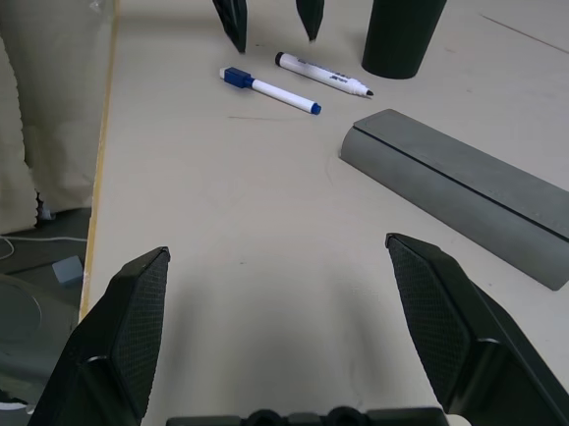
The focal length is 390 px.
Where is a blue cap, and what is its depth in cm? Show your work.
Location: (236, 78)
Endpoints: (224, 72), (251, 83)
Span in pixels = sqrt((251 - 224)**2 + (83 - 72)**2) = 29 px
True span ~ 2.7 cm
Depth = focal length * true span / span in pixels = 390 * 2.7 / 29 = 36.3 cm
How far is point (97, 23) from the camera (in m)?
0.873
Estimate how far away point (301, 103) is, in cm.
33.8
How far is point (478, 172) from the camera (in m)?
0.233
